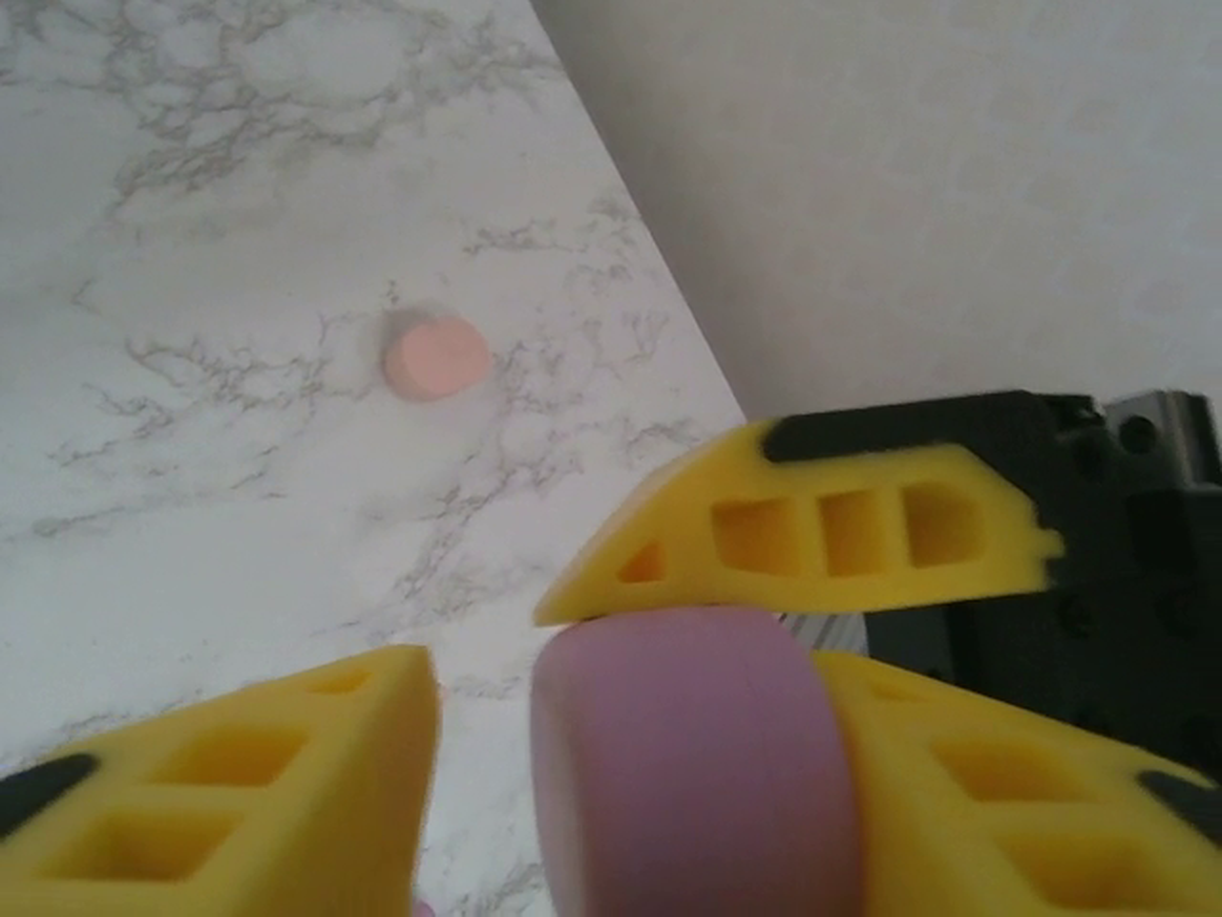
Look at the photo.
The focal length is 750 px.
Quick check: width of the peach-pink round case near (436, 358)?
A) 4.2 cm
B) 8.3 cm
A

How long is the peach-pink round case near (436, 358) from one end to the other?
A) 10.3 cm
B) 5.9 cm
B

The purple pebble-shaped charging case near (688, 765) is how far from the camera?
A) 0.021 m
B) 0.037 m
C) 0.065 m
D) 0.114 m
C

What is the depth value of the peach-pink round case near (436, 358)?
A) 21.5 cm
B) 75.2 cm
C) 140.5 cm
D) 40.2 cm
D

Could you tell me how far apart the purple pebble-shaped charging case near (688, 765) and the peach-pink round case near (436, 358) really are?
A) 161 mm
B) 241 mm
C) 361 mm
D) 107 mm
C

